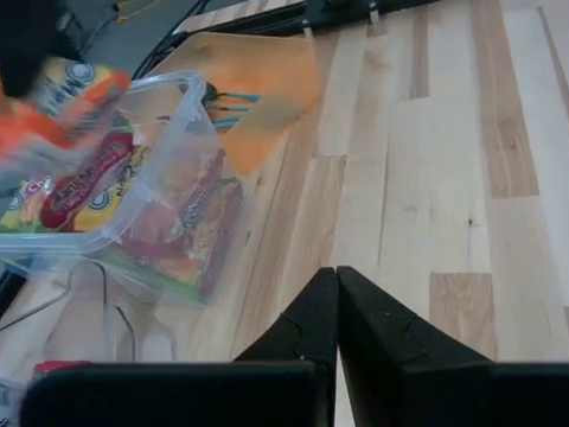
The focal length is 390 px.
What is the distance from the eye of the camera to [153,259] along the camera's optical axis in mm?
318

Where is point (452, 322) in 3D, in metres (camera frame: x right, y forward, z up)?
(0.127, 0.281, -0.082)

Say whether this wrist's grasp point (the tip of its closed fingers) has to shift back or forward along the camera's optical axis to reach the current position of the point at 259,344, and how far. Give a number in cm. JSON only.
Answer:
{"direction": "back", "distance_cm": 4.4}

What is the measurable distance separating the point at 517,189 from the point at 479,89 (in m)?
0.151

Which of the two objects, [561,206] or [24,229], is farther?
[24,229]

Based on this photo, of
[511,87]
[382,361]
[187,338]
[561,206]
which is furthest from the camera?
[511,87]

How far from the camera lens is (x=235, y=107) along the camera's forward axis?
573 millimetres

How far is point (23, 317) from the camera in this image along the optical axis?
1.519ft

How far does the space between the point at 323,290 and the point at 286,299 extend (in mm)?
266

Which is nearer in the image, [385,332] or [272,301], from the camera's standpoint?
[385,332]

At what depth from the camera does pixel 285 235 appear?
0.393 m

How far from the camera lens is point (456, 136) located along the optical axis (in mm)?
390

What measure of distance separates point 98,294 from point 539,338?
1.335 feet

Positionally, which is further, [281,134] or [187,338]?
[281,134]

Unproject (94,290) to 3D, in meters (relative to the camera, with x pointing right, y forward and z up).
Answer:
(-0.197, 0.406, -0.079)

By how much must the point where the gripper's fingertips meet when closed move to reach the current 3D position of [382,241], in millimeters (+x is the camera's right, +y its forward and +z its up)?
(74, 238, -5)

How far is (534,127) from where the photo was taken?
0.361m

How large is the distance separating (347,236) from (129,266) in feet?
0.630

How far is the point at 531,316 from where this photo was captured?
10.34 inches

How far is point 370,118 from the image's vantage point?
456 millimetres

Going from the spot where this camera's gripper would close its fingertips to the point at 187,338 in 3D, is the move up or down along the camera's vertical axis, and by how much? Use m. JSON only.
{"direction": "down", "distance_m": 0.096}

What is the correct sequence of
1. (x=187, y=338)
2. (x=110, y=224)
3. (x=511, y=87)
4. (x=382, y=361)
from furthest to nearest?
(x=511, y=87) → (x=187, y=338) → (x=110, y=224) → (x=382, y=361)

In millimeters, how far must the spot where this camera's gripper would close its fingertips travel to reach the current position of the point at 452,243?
246

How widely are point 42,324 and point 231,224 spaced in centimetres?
24.6

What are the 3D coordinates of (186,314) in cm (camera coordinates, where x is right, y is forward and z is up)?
(-9.4, 37.6, -9.8)

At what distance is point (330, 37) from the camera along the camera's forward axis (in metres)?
0.610

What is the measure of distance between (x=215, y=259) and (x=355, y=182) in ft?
0.539
